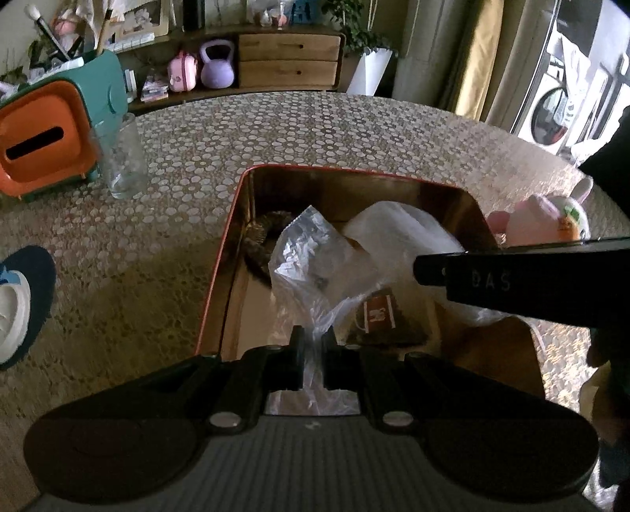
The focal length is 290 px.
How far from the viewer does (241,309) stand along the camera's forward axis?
20.0 centimetres

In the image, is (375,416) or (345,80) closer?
(375,416)

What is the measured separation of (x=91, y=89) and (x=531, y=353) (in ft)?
1.441

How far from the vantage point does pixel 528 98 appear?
1.146 meters

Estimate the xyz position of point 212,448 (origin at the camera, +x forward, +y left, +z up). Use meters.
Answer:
(0.049, 0.020, -0.038)

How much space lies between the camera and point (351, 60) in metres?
1.271

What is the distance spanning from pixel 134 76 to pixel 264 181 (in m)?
1.603

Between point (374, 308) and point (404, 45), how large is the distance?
5.681 feet

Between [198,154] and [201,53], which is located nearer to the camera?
[198,154]

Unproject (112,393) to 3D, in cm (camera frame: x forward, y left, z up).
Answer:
(6.0, 5.4, -3.6)

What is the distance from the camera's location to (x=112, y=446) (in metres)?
0.042

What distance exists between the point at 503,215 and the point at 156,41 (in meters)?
1.634

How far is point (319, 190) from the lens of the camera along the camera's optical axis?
0.737 feet

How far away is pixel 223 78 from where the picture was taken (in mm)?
1200

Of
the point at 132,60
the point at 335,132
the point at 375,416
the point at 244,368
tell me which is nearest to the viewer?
the point at 375,416

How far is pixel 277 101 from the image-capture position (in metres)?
0.431

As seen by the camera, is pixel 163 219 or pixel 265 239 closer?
pixel 265 239

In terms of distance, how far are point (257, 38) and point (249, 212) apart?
1.339 metres

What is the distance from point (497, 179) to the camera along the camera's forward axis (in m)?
0.360

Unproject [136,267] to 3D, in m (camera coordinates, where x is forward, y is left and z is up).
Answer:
(0.215, 0.147, -0.004)

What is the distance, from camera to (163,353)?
0.573 ft

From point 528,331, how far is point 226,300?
190mm

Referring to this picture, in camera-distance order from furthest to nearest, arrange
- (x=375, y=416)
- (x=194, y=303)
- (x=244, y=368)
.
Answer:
(x=194, y=303), (x=244, y=368), (x=375, y=416)
